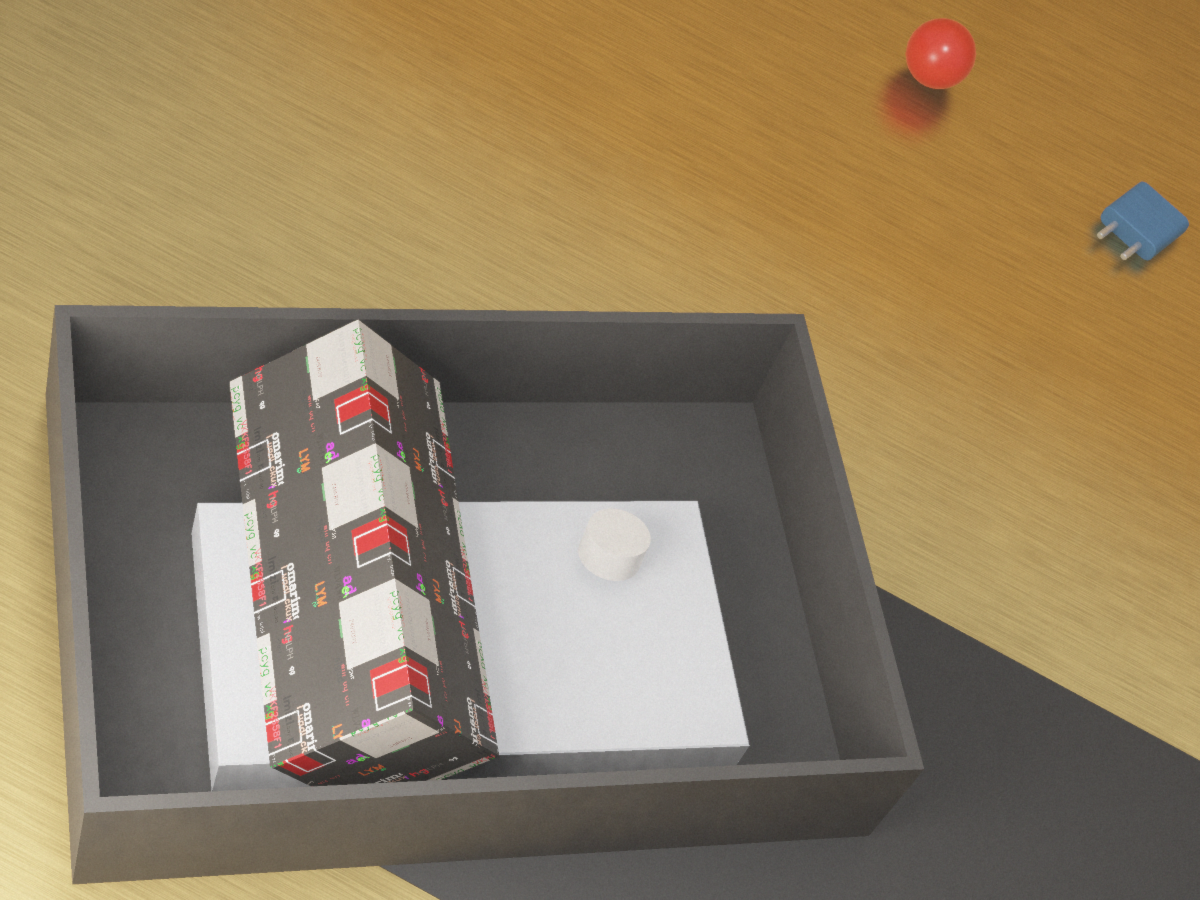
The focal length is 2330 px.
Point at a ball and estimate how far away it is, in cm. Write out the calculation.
Location: (940, 53)
Opposite edges: (941, 18), (941, 88)
Apparent size = 88 - 18 = 70 px
Physical size ≈ 4.2 cm
Depth = focal length * physical size / apparent size = 2330 * 4.2 / 70 = 139.8 cm
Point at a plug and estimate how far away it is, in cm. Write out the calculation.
Location: (1143, 221)
Opposite edges: (1115, 201), (1163, 248)
Apparent size = sqrt((1163 - 1115)^2 + (248 - 201)^2) = 67 px
Physical size ≈ 4.0 cm
Depth = focal length * physical size / apparent size = 2330 * 4.0 / 67 = 139.1 cm
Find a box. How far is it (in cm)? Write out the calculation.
Location: (359, 567)
Opposite edges: (317, 339), (388, 782)
Apparent size = sqrt((388 - 317)^2 + (782 - 339)^2) = 449 px
Physical size ≈ 21.3 cm
Depth = focal length * physical size / apparent size = 2330 * 21.3 / 449 = 110.5 cm
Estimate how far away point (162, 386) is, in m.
1.154
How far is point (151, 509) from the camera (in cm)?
113.0
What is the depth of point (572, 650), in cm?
111.2
